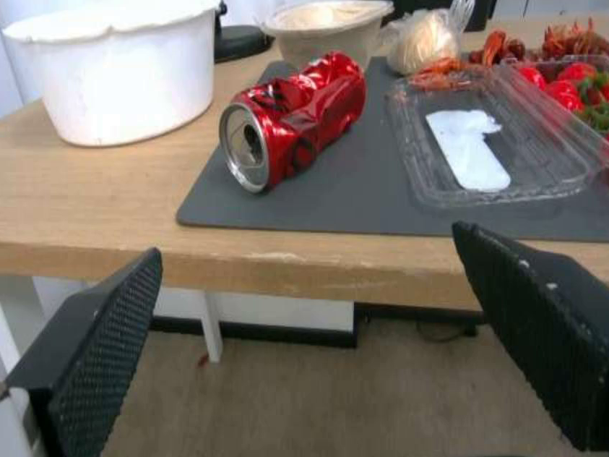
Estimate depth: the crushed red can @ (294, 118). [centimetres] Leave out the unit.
27.5

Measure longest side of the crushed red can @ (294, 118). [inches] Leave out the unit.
5.5

